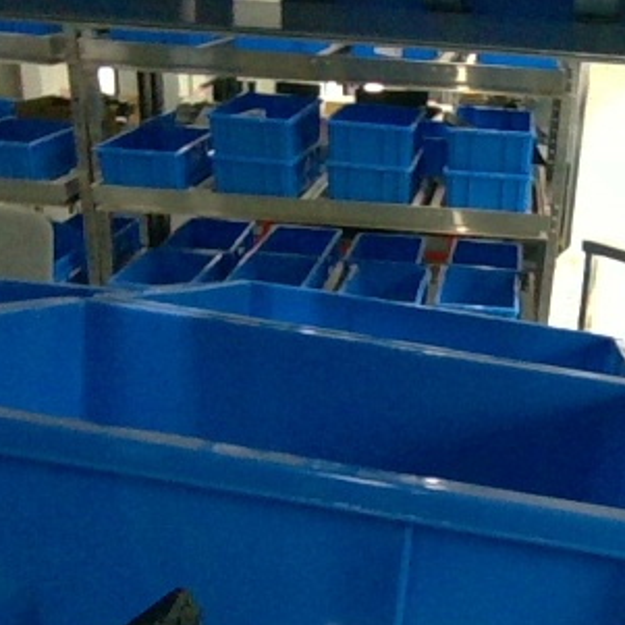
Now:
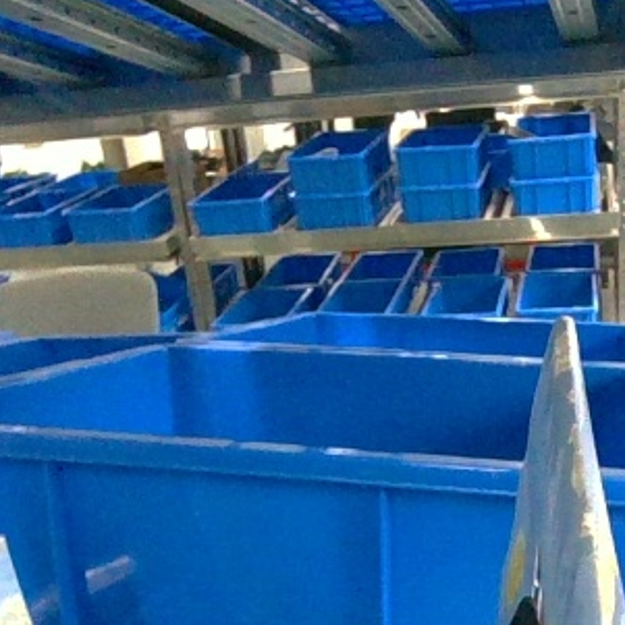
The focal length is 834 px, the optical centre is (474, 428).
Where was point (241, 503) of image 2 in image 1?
[206, 526]
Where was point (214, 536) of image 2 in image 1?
[162, 566]
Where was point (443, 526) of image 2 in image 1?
[480, 579]
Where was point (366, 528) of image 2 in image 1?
[376, 573]
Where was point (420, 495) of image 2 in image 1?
[455, 537]
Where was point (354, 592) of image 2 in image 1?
out of view
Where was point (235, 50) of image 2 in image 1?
out of view
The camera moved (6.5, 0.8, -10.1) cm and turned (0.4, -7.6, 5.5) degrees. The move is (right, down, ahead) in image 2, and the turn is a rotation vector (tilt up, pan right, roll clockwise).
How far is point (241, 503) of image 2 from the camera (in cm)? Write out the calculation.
In image 1: (206, 526)
Lens distortion: small
With the camera's turn undone = (206, 526) rotated by (-0.4, 7.6, -5.5) degrees = (334, 548)
Disparity in x = 334 - 241 = 93 px
Pixels from centre = 334 - 474 = -140 px
Depth = (focal length × move right - pixels from centre × move ahead) / disparity = (834 × 6.5 - (-140) × (-10.1)) / 93 = (5421 - 1414) / 93 = 4007 / 93 = 43.1 cm
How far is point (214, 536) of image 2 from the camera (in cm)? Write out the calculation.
In image 1: (162, 566)
Lens distortion: small
With the camera's turn undone = (162, 566) rotated by (-0.4, 7.6, -5.5) degrees = (297, 590)
Disparity in x = 297 - 214 = 83 px
Pixels from centre = 297 - 474 = -177 px
Depth = (focal length × move right - pixels from centre × move ahead) / disparity = (834 × 6.5 - (-177) × (-10.1)) / 83 = (5421 - 1787.7) / 83 = 3633.3 / 83 = 43.8 cm
